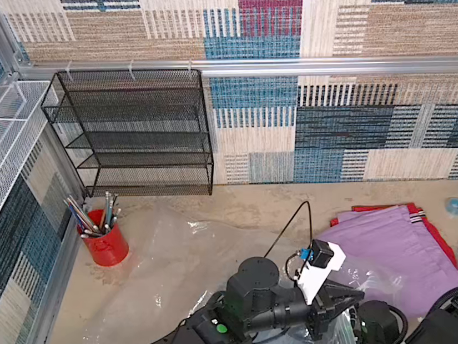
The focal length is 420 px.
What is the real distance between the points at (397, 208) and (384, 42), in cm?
40.2
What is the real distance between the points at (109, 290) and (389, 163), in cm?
83.6
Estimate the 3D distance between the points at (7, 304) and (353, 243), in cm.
79.9
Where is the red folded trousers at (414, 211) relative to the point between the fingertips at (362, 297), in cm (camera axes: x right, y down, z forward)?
23.2, -15.5, 42.2
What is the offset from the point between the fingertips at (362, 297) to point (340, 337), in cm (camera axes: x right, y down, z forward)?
-3.3, 7.0, 1.9
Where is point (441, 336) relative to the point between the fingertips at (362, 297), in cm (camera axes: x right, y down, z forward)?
7.6, 3.3, -12.0
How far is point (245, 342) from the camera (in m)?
0.584
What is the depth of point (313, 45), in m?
0.941
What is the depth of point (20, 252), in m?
0.975
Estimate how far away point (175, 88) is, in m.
1.018
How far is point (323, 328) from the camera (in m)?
0.623
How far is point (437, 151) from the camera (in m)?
1.185
